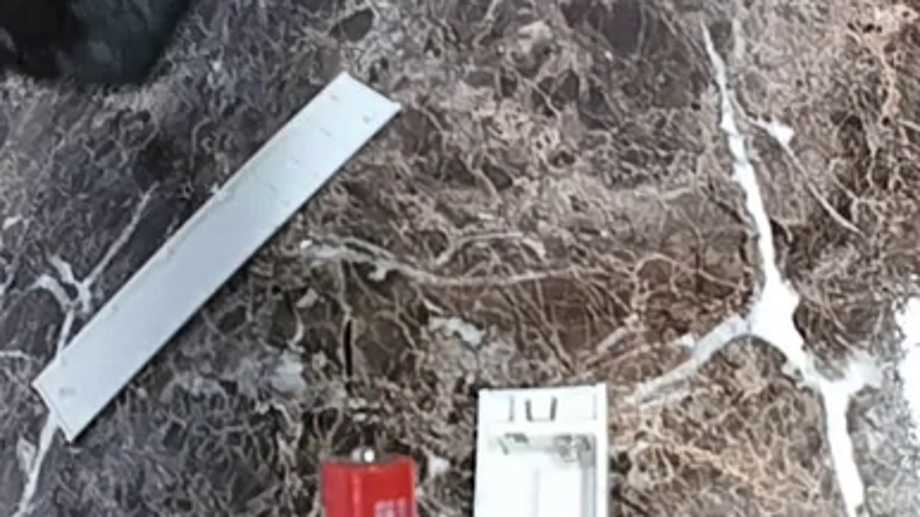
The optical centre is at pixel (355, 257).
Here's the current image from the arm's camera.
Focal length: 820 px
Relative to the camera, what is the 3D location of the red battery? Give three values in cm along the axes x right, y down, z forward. (0.1, 2.4, 8.2)
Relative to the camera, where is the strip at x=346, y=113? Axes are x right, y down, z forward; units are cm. (-0.3, -4.8, 26.7)
